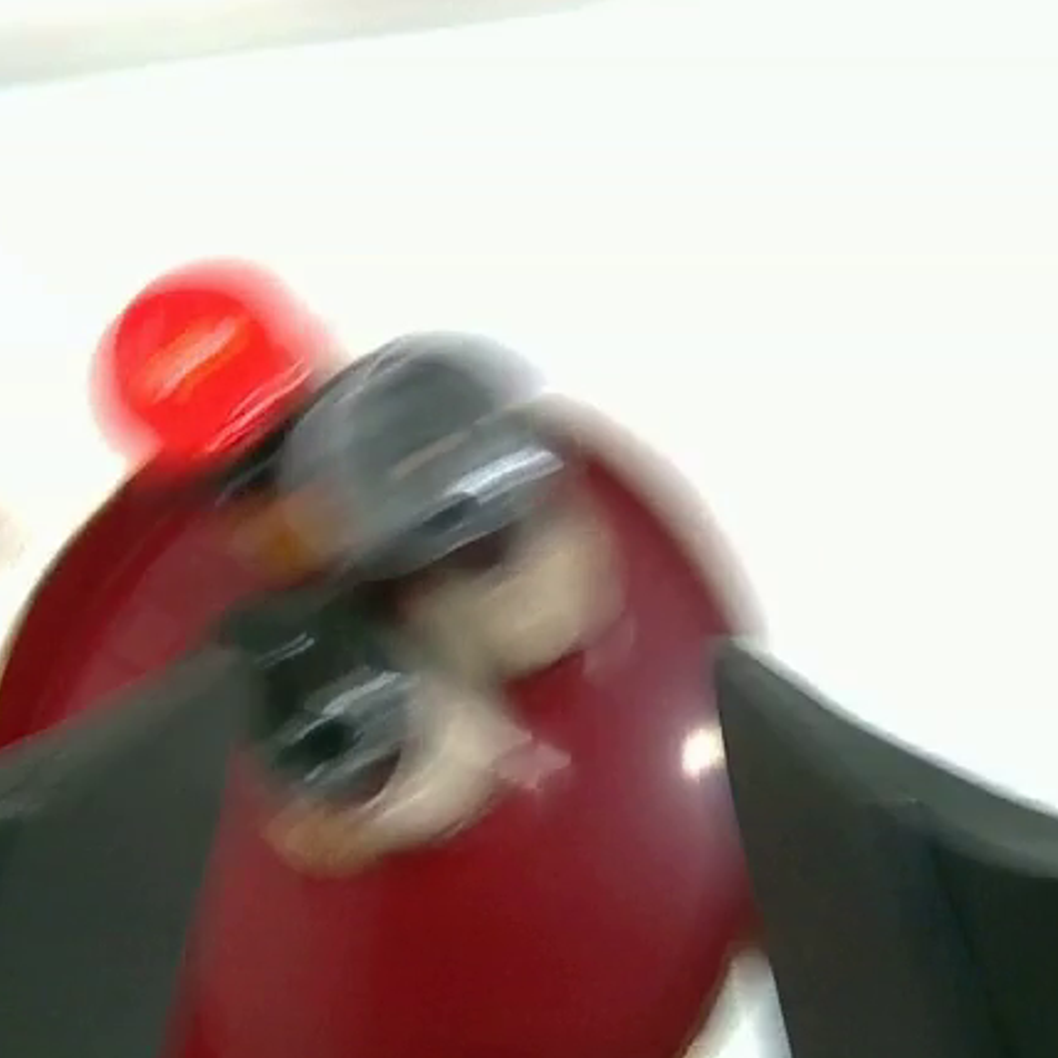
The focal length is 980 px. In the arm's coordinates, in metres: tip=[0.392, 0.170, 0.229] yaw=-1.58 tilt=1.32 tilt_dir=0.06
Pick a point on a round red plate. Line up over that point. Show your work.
Round red plate: at (527, 970)
Spot straight below the gripper: (640, 844)
Gap right in the picture ≈ -0.041 m
Gap up in the picture ≈ -0.038 m
Picture right, in the arm's axes = (cos(yaw), sin(yaw)) = (cos(-1.58), sin(-1.58)) = (-0.009, -1.000)
Picture up, in the arm's axes = (-sin(yaw), cos(yaw)) = (1.000, -0.009)
Move = gap right · picture right + gap up · picture up = -0.041 · (-0.009, -1.000) + (-0.038) · (1.000, -0.009) = (-0.038, 0.041) m
Target = tip + move = (0.392, 0.170) + (-0.038, 0.041) = (0.354, 0.211) m
Distance to move = √((-0.038)² + 0.041²) = 0.056 m
Lined up before the move (within 0.02 m)? 0.056 ≥ 0.02, so no
